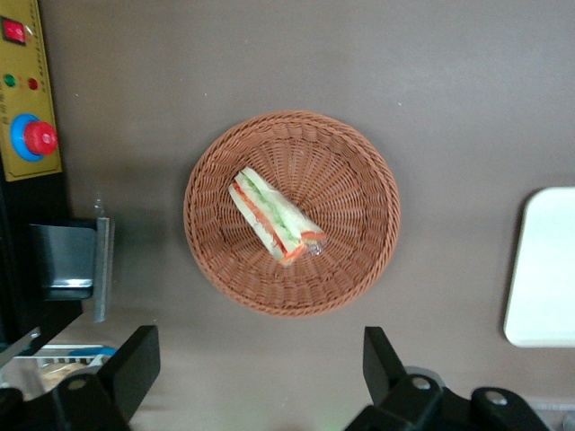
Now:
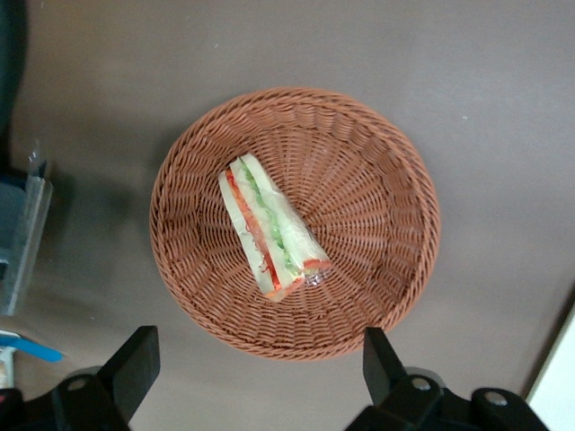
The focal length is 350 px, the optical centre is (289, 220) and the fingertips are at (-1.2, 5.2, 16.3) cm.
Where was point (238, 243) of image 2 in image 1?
[253, 235]
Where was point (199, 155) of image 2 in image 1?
[211, 176]
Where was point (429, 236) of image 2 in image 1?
[390, 198]
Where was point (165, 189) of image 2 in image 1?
[192, 206]
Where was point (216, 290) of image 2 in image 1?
[245, 275]
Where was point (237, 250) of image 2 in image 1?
[254, 241]
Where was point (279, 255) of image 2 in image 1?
[283, 232]
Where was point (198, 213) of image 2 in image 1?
[218, 219]
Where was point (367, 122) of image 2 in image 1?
[325, 126]
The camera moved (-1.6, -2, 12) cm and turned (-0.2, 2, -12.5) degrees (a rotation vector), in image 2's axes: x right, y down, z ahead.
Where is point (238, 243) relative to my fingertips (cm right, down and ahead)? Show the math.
Match in image 1: (253, 235)
Lens distortion: small
Without the rotation = (253, 235) rotated by (0.2, -2, 12.5) degrees = (238, 224)
Parallax in y = 224 − 243 = -19 px
Pixels from centre = 224 − 220 = 4 px
Depth = (focal length × move down − pixels from centre × move ahead) ÷ parallax = (350 × (-2) − 4 × 12) ÷ (-19) = (-700 − 48) ÷ (-19) = -748 ÷ (-19) = 39.4 cm
Right of the camera = (x − centre x) × depth ÷ focal length = (238 − 289) × 39.4 ÷ 350 = -5.7 cm
Down from the camera = (y − centre y) × depth ÷ focal length = (243 − 220) × 39.4 ÷ 350 = 2.6 cm
Offset = (right, down, depth) − fingertips = (-5.7, 2.6, 39.4) − (-1.2, 5.2, 16.3) = (-4.5, -2.6, 23.1) cm
Would the fingertips close on that exact spot? no
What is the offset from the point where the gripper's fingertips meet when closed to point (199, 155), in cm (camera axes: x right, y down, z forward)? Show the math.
Match in image 1: (211, 176)
Lens distortion: small
Without the rotation = (211, 176) rotated by (0.2, -2, 12.5) degrees = (210, 157)
Parallax in x = 210 − 199 = 11 px
Pixels from centre = 210 − 289 = -79 px
Depth = (focal length × move right − pixels from centre × move ahead) ÷ parallax = (350 × (-1.6) − (-79) × 12) ÷ 11 = (-560 − (-948)) ÷ 11 = 388 ÷ 11 = 35.3 cm
Right of the camera = (x − centre x) × depth ÷ focal length = (199 − 289) × 35.3 ÷ 350 = -9.1 cm
Down from the camera = (y − centre y) × depth ÷ focal length = (155 − 220) × 35.3 ÷ 350 = -6.6 cm
Offset = (right, down, depth) − fingertips = (-9.1, -6.6, 35.3) − (-1.2, 5.2, 16.3) = (-7.9, -11.8, 19.0) cm
Would the fingertips close on that exact spot? no
